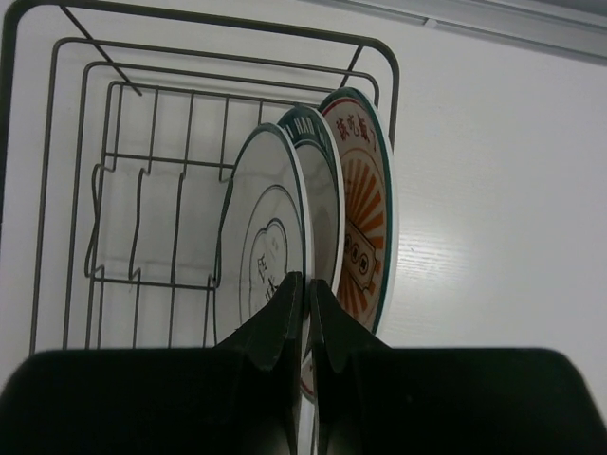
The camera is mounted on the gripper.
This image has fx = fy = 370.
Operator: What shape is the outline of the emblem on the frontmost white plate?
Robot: Heart-shaped
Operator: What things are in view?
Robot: A wire dish rack holding printed plates on a pale surface, with dark gripper fingers at the bottom.
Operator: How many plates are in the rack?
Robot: There are three plates in the rack.
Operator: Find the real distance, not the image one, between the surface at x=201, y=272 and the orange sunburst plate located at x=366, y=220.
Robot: ~212 millimeters
